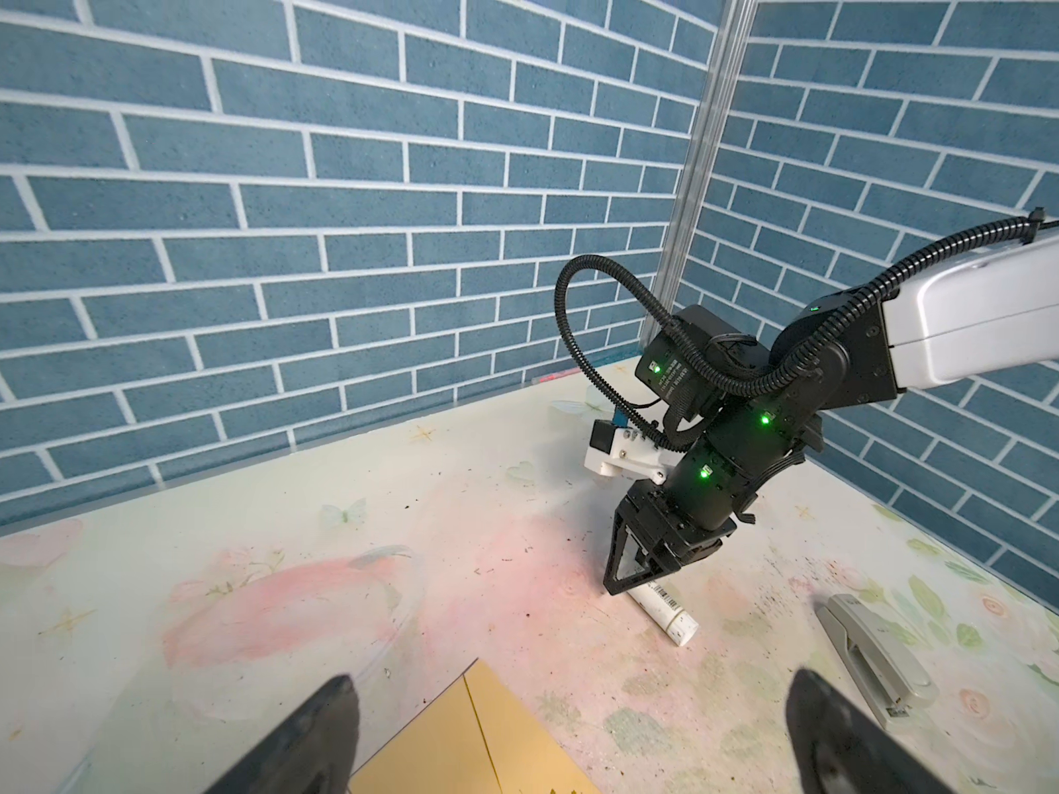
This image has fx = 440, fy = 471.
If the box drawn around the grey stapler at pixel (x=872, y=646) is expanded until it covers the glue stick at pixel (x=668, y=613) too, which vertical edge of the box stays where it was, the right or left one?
right
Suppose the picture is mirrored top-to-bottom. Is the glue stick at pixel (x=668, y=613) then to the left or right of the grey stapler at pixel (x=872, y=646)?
left
